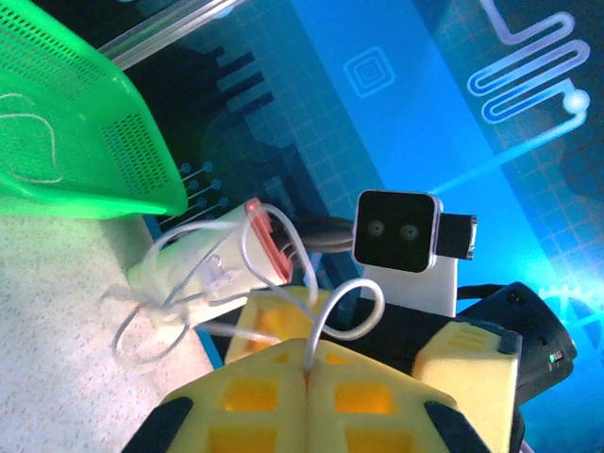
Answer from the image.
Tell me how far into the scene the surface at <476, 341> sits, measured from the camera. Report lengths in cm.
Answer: About 12.7 cm
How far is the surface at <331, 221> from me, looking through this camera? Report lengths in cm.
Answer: About 57.0 cm
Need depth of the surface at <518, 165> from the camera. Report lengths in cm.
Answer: About 62.4 cm
